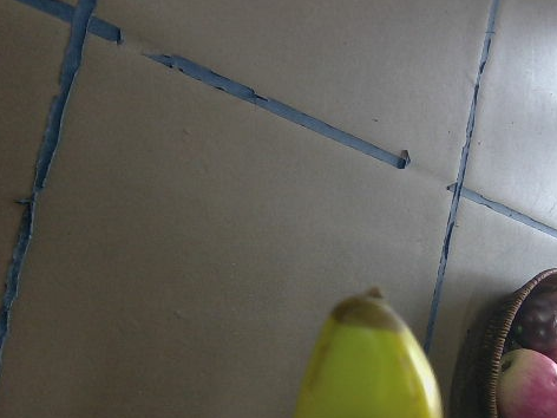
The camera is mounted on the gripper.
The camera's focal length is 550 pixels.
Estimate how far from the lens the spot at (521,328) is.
Its depth is about 0.594 m.
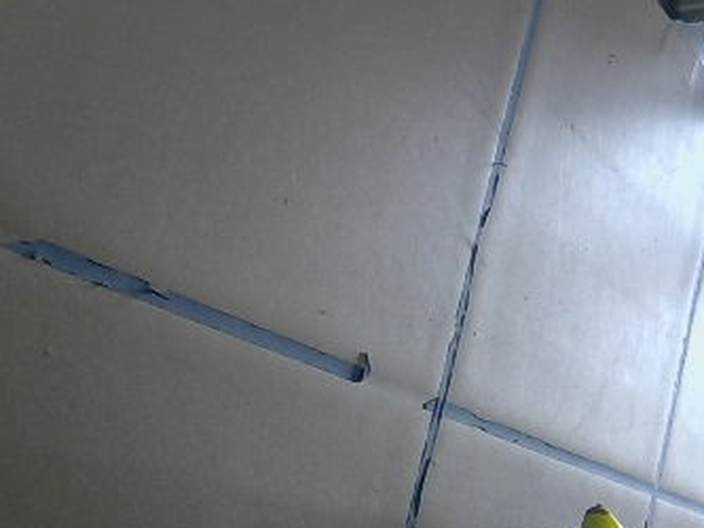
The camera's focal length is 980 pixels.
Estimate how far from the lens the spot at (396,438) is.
Its depth is about 0.628 m.
